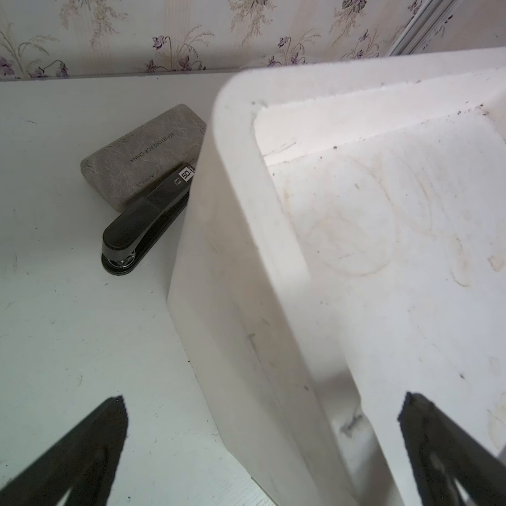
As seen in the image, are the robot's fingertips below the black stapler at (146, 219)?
Yes.
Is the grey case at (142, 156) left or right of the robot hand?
Left.
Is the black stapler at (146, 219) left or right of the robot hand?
Left.
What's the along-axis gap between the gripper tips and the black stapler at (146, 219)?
21.8 cm.
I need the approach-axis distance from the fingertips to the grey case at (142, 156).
29.1 cm.
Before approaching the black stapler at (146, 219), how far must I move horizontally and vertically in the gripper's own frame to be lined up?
12.6 cm left, 2.0 cm down.
